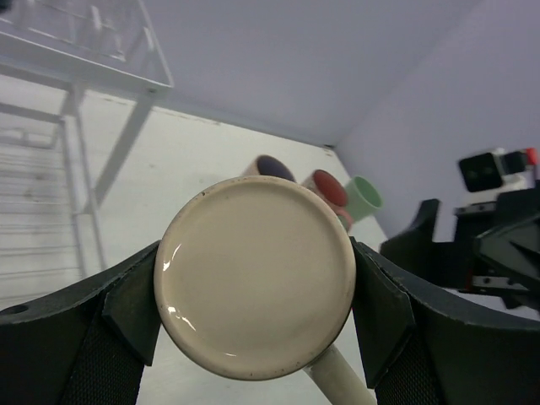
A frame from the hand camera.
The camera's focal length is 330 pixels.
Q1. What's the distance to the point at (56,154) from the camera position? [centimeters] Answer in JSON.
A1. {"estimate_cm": 45}

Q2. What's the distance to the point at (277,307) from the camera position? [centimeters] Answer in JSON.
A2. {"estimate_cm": 12}

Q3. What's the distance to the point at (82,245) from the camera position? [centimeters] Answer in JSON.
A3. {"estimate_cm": 39}

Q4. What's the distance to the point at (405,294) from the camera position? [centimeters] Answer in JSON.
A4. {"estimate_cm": 9}

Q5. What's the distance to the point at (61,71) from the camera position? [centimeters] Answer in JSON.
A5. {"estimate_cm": 22}

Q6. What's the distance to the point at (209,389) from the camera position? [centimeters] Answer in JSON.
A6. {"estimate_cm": 38}

